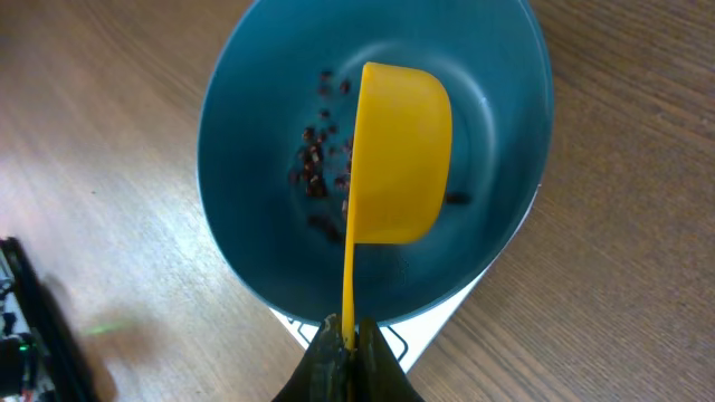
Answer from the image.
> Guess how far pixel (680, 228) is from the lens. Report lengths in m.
Maybe 0.177 m.
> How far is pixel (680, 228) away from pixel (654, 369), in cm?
The distance is about 7.1 cm.
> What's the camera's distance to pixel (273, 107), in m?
Looks like 0.221 m.
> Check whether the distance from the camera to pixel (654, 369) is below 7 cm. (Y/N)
N
